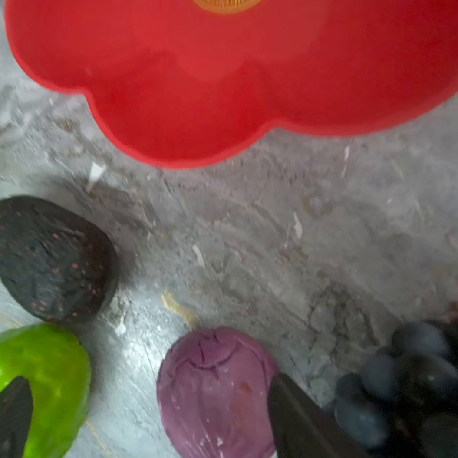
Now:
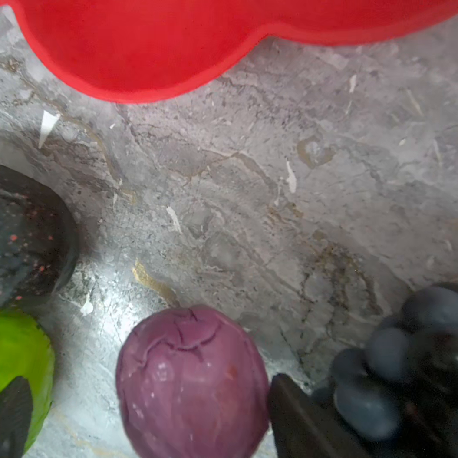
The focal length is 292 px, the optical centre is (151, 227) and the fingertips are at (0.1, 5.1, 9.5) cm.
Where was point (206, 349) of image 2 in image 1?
[222, 368]
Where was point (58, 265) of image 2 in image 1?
[105, 289]
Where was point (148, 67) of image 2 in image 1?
[184, 142]
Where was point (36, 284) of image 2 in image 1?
[88, 304]
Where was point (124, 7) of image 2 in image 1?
[164, 92]
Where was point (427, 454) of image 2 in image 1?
out of view
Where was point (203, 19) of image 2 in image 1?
[226, 103]
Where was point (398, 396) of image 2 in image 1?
[388, 411]
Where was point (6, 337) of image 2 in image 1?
[57, 349]
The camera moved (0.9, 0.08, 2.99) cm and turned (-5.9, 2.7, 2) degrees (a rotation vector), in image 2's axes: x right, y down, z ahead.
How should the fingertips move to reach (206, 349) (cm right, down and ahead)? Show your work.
Same point in image 1: (222, 368)
Lens distortion: small, but non-square pixels can throw off triangulation
Depth by eye ≈ 9.0 cm
Right of the camera ≈ 1.7 cm
Down from the camera ≈ 3.5 cm
From the fingertips = (right, down, depth) - fingertips = (1.7, 3.5, 9.0) - (0.1, 5.1, 9.5) = (1.6, -1.6, -0.5) cm
Between the fingers? maybe
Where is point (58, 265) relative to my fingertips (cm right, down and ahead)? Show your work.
Same point in image 1: (105, 289)
Lens distortion: small
With the camera's turn undone = (105, 289) rotated by (5.9, -2.7, -2) degrees = (93, 260)
Parallax in x = 93 - 58 = 35 px
Pixels from centre = 93 - 151 = -58 px
Depth = (focal length * move right - pixels from centre * move ahead) / parallax = (292 * 0.9 - (-58) * 2.99) / 35 = (262.8 - (-173.42)) / 35 = 436.22 / 35 = 12.5 cm
Right of the camera = (x - centre x) * depth / focal length = (58 - 151) * 12.5 / 292 = -4.0 cm
Down from the camera = (y - centre y) * depth / focal length = (265 - 227) * 12.5 / 292 = 1.6 cm
From the fingertips = (right, down, depth) - fingertips = (-4.0, 1.6, 12.5) - (0.1, 5.1, 9.5) = (-4.1, -3.5, 3.0) cm
Between the fingers? no
